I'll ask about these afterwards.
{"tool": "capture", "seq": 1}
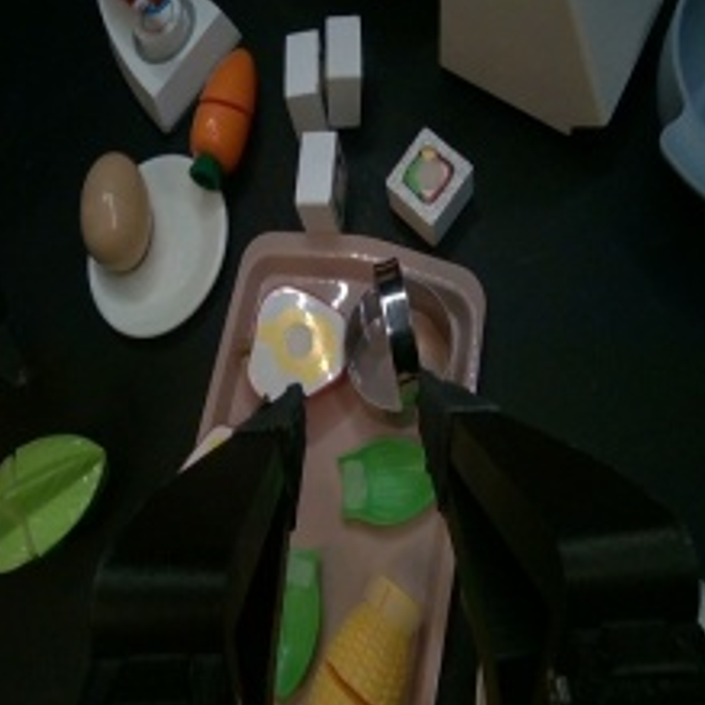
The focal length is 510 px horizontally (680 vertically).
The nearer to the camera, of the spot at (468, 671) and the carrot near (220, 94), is the spot at (468, 671).
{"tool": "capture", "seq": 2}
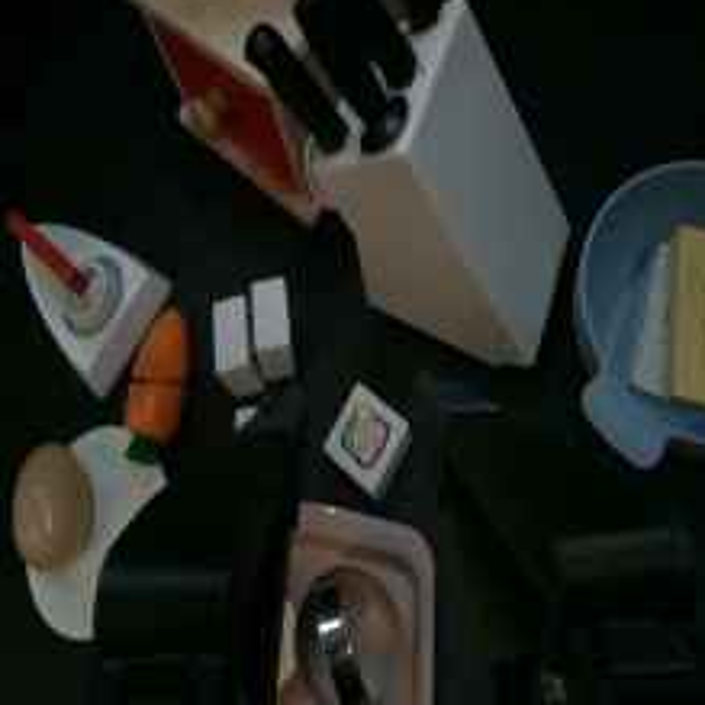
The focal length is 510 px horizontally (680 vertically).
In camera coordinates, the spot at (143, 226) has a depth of 41.0 cm.
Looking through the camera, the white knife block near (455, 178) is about 24.4 cm away.
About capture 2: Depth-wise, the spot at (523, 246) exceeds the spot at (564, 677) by 21.2 cm.
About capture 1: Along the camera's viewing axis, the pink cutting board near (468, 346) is 28.9 cm out.
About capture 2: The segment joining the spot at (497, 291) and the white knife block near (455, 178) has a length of 5.5 cm.
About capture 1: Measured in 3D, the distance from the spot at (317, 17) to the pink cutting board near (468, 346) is 22.6 cm.
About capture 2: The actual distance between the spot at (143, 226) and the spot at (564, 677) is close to 40.8 cm.
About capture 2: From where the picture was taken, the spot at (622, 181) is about 34.6 cm away.
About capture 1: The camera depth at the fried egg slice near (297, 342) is 30.7 cm.
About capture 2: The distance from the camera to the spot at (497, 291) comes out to 27.3 cm.
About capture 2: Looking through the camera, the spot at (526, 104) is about 37.8 cm away.
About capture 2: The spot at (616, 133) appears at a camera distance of 35.7 cm.
